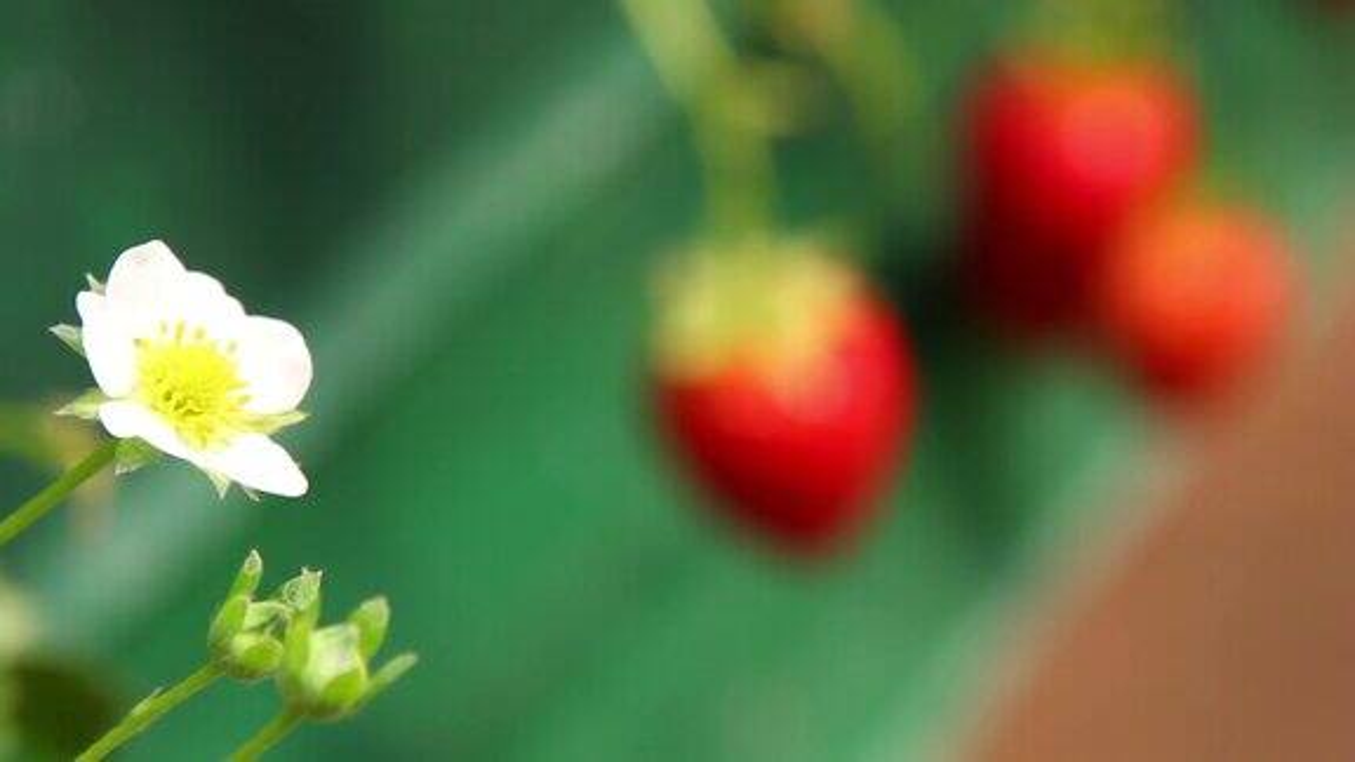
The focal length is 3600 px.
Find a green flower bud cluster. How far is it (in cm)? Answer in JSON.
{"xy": [337, 662], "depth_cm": 32.5}
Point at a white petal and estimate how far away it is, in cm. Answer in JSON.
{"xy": [257, 466], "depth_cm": 31.4}
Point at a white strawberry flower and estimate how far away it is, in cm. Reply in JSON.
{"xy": [191, 370], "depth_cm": 32.6}
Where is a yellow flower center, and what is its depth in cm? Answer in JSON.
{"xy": [191, 384], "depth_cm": 32.5}
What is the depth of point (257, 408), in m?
0.327
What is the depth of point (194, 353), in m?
0.329
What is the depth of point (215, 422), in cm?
32.3
